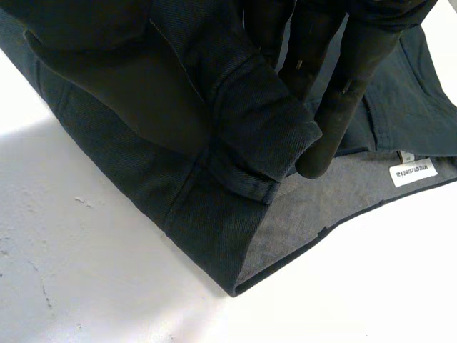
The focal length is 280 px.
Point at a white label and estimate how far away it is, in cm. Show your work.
Position in the image: (413, 174)
Edge pixels: (410, 162), (416, 181)
Apparent span = √((416 - 410)² + (181 - 162)²) = 20 px
True span ≈ 1.8 cm
Distance = focal length · true span / apparent span = 280 · 1.8 / 20 = 25.2 cm
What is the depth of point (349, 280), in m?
0.173
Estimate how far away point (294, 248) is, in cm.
16.1
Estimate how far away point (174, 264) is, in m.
0.128
